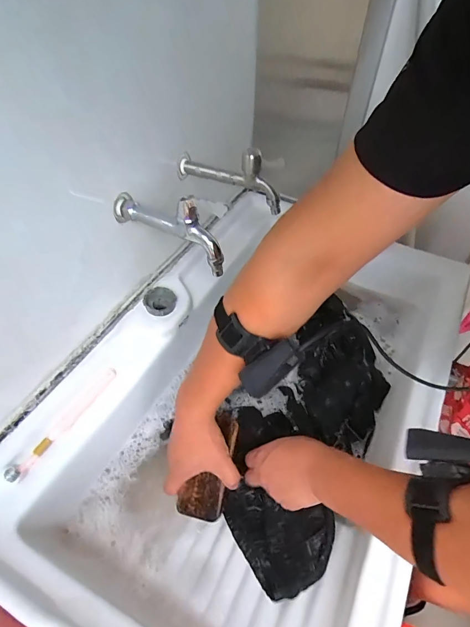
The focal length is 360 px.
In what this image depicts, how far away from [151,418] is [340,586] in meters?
0.359

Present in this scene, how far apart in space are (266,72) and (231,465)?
2.963ft

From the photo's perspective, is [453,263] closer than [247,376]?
No

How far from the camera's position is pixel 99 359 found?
533 millimetres

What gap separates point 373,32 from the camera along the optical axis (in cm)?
75.5

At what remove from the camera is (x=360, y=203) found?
0.308m

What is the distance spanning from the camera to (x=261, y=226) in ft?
2.643

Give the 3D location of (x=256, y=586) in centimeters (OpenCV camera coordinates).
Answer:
(2.5, 33.6, 40.4)

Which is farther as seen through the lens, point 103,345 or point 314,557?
point 103,345

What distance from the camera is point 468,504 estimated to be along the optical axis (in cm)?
25.3

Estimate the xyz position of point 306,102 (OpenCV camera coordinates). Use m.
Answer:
(0.206, -0.590, 1.082)

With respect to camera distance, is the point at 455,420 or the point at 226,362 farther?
the point at 455,420

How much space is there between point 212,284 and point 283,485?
1.297 ft

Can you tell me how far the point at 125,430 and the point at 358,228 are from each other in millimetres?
476

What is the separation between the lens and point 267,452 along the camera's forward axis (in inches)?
16.62

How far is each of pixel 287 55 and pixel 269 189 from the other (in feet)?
1.920

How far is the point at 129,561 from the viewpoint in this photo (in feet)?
1.452

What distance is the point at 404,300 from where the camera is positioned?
29.04 inches

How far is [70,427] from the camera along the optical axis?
1.566 ft

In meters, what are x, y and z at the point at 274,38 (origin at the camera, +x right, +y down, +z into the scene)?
(0.089, -0.608, 0.869)

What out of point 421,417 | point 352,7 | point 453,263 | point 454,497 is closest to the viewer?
point 454,497

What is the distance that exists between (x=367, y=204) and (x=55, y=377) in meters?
0.448

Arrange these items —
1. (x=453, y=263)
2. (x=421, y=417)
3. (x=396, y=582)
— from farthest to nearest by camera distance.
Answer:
(x=453, y=263)
(x=421, y=417)
(x=396, y=582)
